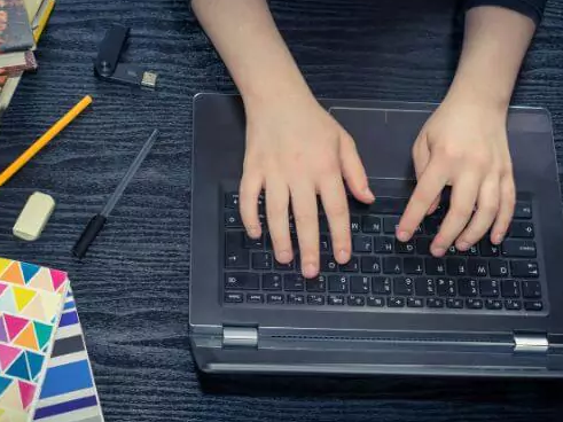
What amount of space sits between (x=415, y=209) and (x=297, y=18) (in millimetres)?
297

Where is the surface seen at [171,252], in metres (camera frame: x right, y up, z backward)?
(-0.12, -0.05, -0.81)

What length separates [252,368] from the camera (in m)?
0.70

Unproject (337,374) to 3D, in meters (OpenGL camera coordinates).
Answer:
(0.06, -0.17, -0.77)

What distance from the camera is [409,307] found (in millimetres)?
785

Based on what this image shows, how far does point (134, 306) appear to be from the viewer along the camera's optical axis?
787 millimetres

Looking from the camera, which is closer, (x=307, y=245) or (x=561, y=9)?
(x=307, y=245)

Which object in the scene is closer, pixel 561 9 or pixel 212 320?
pixel 212 320

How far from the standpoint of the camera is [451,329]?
0.78 metres

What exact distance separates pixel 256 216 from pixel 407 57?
0.30 meters

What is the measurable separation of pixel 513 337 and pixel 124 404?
408 mm

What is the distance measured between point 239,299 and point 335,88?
0.29m

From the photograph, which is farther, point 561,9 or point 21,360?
point 561,9

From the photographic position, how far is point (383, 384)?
80cm

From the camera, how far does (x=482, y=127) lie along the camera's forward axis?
0.85 metres

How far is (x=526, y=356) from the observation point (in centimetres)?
79

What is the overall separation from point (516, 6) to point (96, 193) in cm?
54

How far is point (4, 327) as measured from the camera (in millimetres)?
747

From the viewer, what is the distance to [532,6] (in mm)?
906

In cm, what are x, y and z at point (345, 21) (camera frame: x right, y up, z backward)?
(8, 24, -93)

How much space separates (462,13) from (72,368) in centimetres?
62
